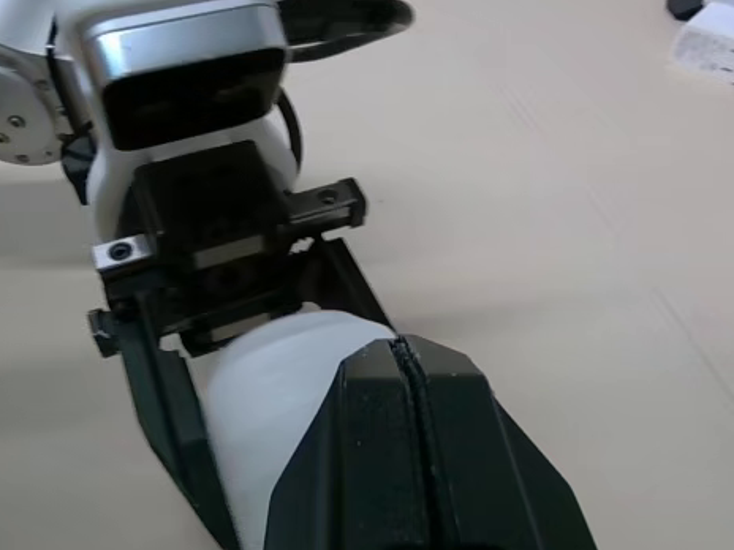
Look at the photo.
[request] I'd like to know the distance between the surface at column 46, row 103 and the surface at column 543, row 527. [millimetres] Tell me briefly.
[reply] It comes to 222 mm.
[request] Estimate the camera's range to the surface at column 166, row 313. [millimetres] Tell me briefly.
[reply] 160 mm.
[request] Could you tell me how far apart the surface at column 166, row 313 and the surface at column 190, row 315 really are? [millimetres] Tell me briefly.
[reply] Estimated: 7 mm.
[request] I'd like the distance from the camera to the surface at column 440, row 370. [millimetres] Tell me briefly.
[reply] 74 mm.
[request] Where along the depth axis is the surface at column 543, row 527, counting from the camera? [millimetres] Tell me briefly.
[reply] About 61 mm from the camera.
